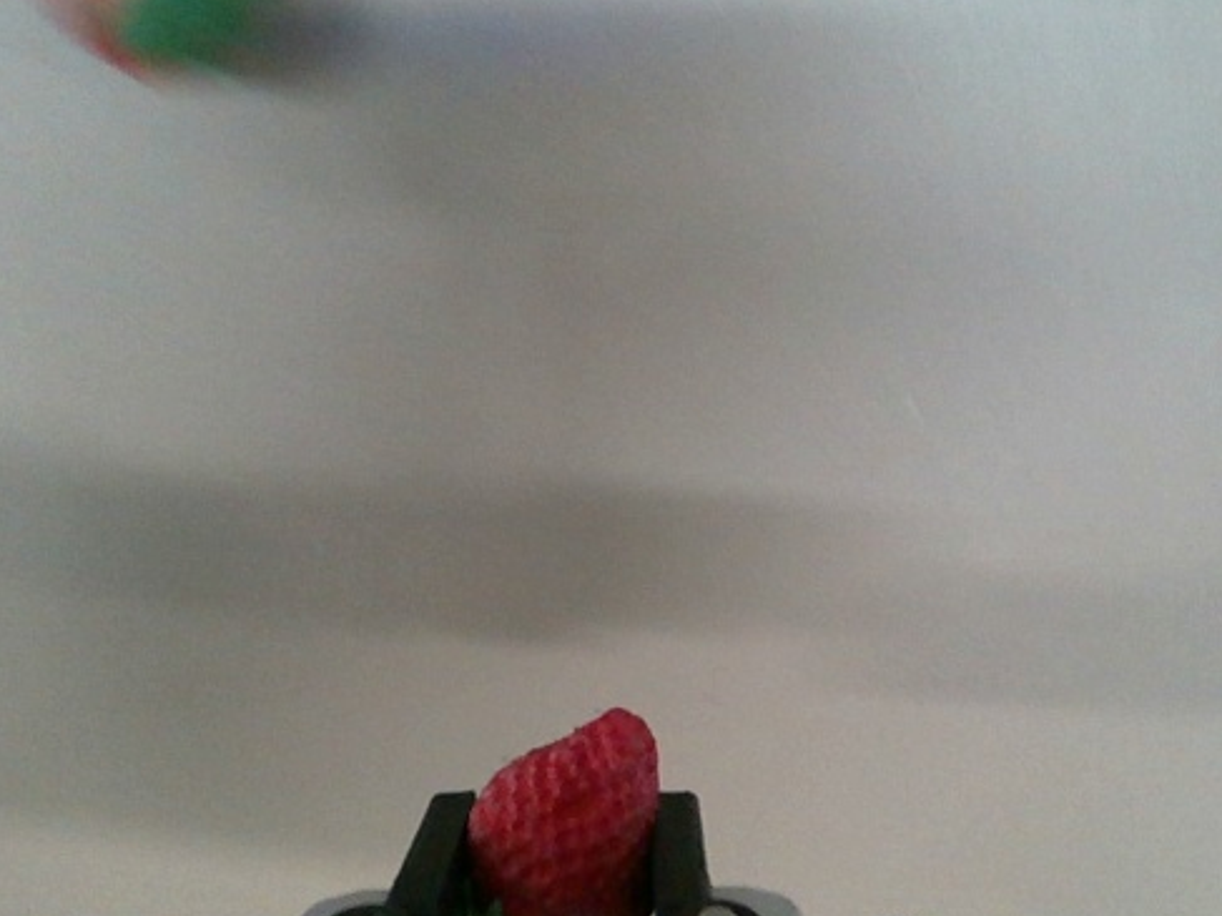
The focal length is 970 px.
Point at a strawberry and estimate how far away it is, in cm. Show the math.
Position in the image: (563, 824)
Endpoints: (470, 843), (648, 843)
Size in the image = 648 - 470 = 178 px
True size ≈ 2.6 cm
Depth = focal length × true size / size in the image = 970 × 2.6 / 178 = 14.2 cm
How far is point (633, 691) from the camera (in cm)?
24.5
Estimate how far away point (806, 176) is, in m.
0.180
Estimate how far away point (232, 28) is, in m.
0.179
